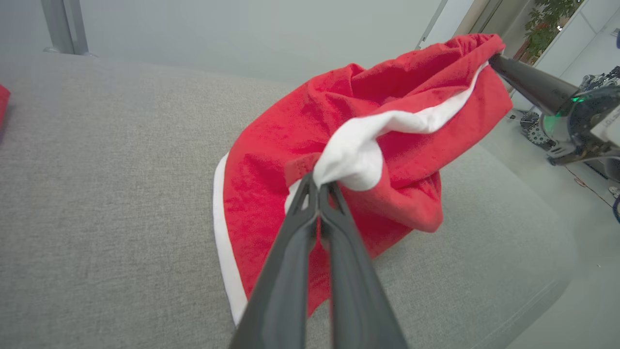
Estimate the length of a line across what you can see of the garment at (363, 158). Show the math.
Real span: about 23.7 cm
Edges: (214, 229), (504, 93)
Span in the image = sqrt((504 - 214)^2 + (229 - 93)^2) = 320 px
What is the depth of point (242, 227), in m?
0.176
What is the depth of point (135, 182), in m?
0.180
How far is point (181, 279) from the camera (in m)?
0.150
